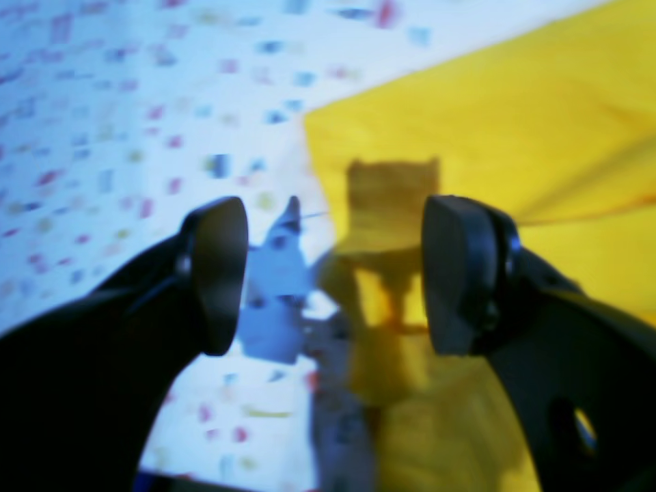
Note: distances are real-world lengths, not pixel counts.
straight-line distance the spot at <16, 130> to the spot at <490, 65>	13.0 inches
front-most of the spot at <490, 65>, the spot at <16, 130>	the spot at <490, 65>
camera distance difference the spot at <85, 244> vs the spot at <395, 279>	3.5 inches
camera-to-spot at <49, 105> distance	10.6 inches
